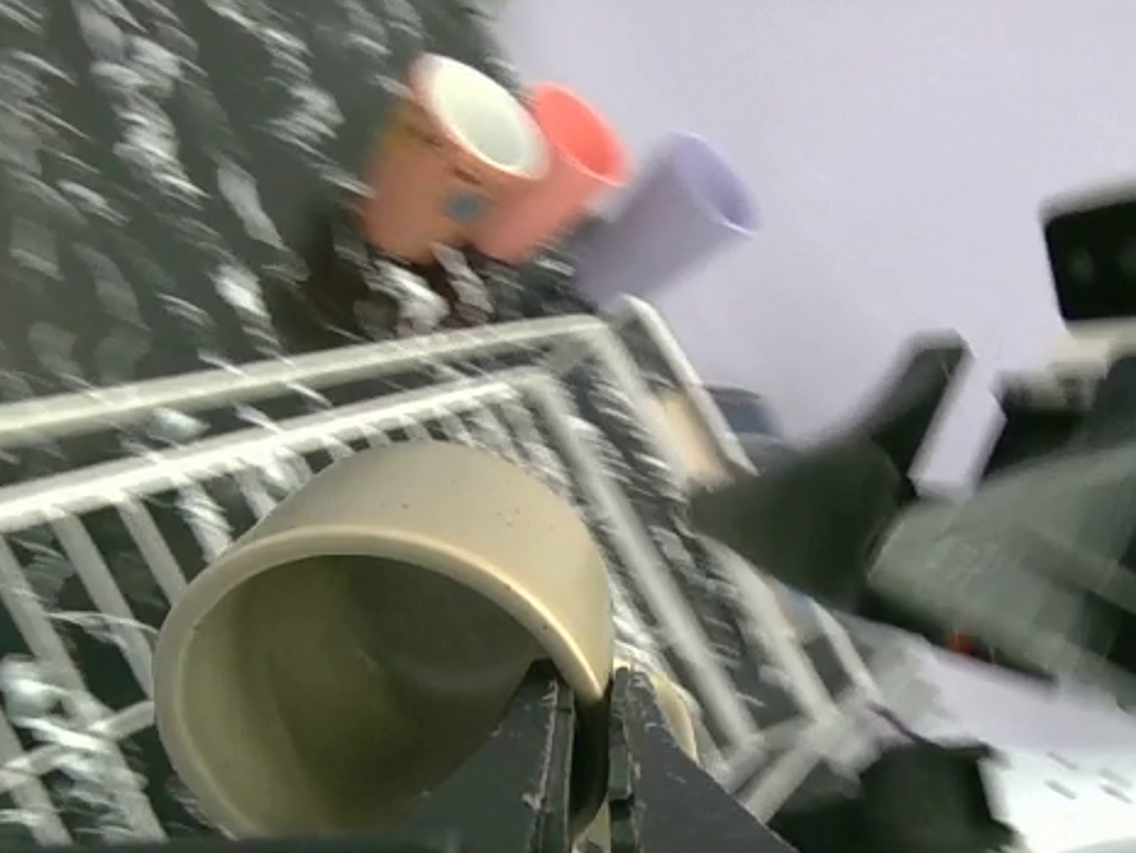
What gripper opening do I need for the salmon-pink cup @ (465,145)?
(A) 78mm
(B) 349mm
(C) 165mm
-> A
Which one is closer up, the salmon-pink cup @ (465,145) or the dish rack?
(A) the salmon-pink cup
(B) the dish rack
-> B
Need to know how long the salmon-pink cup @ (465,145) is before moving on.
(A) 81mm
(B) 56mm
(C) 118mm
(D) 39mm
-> C
